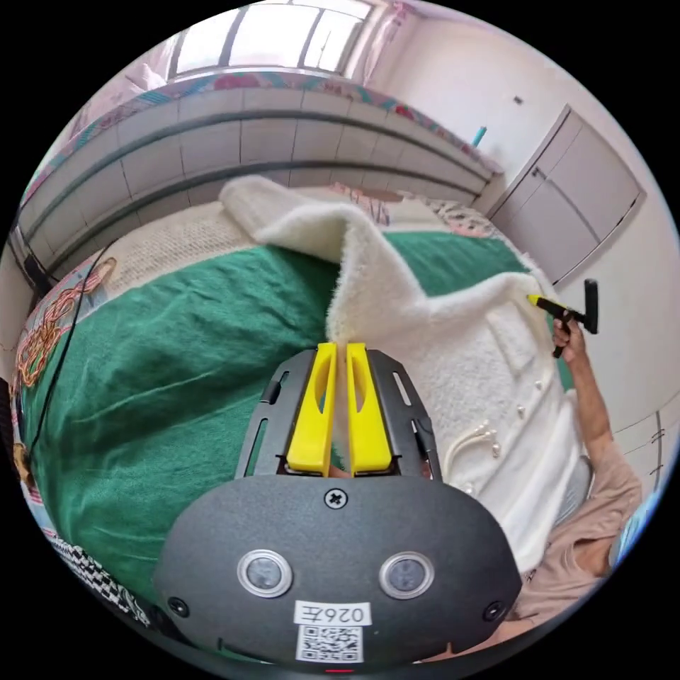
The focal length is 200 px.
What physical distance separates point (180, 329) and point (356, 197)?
549 mm

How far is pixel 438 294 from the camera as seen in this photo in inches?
14.47

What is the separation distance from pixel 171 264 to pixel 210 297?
141mm

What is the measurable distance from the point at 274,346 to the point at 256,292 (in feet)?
0.274

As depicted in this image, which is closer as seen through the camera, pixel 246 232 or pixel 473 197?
pixel 246 232

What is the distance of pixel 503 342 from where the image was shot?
1.163 feet

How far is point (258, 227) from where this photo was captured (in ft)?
1.071

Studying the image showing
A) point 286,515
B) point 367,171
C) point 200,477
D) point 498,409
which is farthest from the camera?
point 367,171

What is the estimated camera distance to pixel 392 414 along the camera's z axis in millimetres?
79

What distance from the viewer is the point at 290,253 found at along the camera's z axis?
29.6 centimetres

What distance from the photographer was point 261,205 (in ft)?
1.093

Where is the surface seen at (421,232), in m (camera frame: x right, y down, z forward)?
(0.210, -0.303, 0.459)

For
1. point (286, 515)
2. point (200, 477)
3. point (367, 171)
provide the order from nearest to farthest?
point (286, 515)
point (200, 477)
point (367, 171)

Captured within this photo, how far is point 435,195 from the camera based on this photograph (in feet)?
4.485

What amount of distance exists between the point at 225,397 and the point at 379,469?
8.76 inches

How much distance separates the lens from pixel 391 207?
0.509m

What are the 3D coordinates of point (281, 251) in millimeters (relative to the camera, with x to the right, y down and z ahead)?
(-99, -155, 296)

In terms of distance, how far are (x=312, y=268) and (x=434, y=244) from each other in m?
0.350

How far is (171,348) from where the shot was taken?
0.195m

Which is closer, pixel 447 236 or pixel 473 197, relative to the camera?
pixel 447 236

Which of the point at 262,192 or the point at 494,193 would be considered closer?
the point at 262,192

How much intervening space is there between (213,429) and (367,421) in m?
0.218

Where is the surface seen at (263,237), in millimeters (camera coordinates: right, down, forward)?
(-140, -191, 305)
